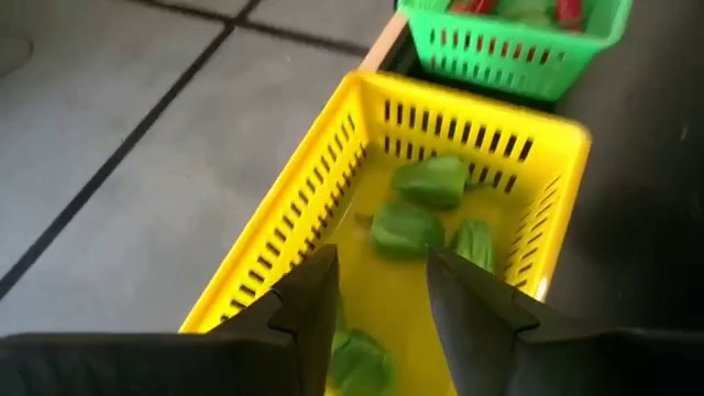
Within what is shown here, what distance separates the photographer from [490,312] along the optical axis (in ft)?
0.223

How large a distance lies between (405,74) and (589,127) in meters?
0.113

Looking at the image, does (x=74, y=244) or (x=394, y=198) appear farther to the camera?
(x=74, y=244)

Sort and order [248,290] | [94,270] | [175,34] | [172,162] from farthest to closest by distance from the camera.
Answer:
[175,34], [172,162], [94,270], [248,290]

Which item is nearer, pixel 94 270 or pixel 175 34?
pixel 94 270

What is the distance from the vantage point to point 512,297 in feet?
0.237

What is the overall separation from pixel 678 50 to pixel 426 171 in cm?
18.7

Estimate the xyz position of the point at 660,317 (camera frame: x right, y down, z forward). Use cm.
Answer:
(13.6, 5.2, 15.6)

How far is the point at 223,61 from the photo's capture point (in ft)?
5.333

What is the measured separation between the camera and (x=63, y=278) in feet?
4.021

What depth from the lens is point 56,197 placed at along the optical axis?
1402mm

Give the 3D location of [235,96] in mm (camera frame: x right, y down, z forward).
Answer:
(-503, -445, 1509)

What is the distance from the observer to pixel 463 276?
0.082 m

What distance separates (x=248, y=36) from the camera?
1.684 metres

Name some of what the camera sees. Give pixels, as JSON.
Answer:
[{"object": "green mesh basket", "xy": [501, 55]}, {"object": "yellow square plastic mesh basket", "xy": [311, 198]}]

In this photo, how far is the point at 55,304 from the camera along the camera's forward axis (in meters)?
1.184

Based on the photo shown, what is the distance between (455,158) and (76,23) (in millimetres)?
2619

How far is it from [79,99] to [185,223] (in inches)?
38.99
